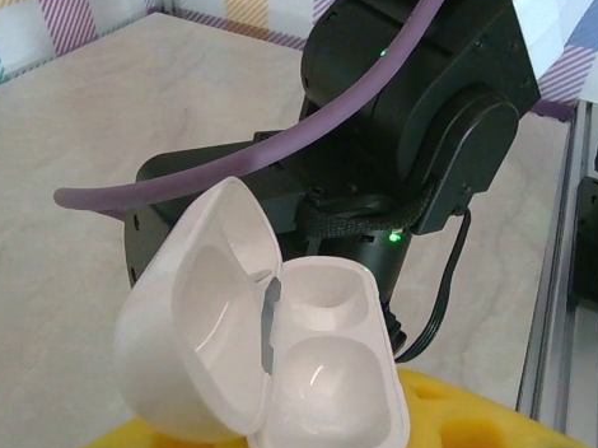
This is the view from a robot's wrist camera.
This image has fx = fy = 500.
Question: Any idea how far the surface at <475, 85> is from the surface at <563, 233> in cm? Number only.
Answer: 40.3

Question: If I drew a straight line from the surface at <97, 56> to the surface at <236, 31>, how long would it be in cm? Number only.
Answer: 27.4

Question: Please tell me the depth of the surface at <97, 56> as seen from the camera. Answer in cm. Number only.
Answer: 74.9

